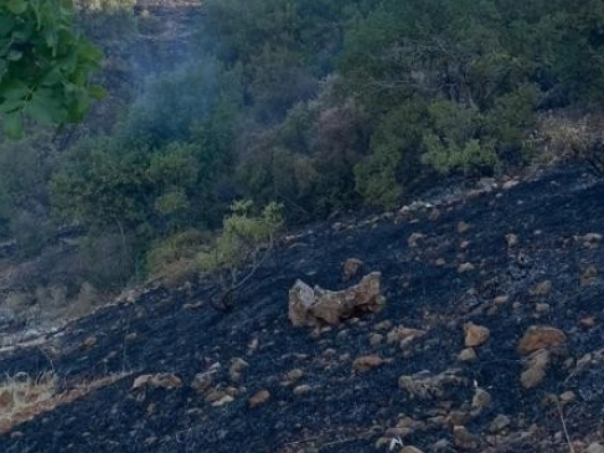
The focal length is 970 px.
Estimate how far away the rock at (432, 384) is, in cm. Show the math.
Endpoints: (399, 388), (466, 378)
Real size ≈ 29.9 cm
Size in pixels = √((466 − 399)² + (388 − 378)²) = 68 px
Depth = focal length × real size / size in pixels = 970 × 29.9 / 68 = 426.5 cm
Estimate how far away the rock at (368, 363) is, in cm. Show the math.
Endpoints: (352, 367), (383, 358)
Real size ≈ 16.2 cm
Size in pixels = √((383 − 352)² + (367 − 358)²) = 32 px
Depth = focal length × real size / size in pixels = 970 × 16.2 / 32 = 491.1 cm
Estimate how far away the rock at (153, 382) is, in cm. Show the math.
Endpoints: (132, 382), (181, 382)
Real size ≈ 30.0 cm
Size in pixels = 181 − 132 = 49 px
Depth = focal length × real size / size in pixels = 970 × 30.0 / 49 = 593.9 cm
